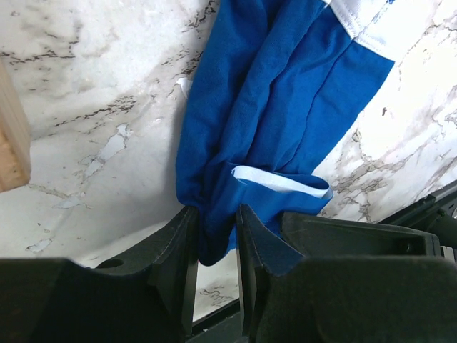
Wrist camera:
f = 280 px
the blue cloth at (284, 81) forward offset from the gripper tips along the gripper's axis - 4.1 centimeters
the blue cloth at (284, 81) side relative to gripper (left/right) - right
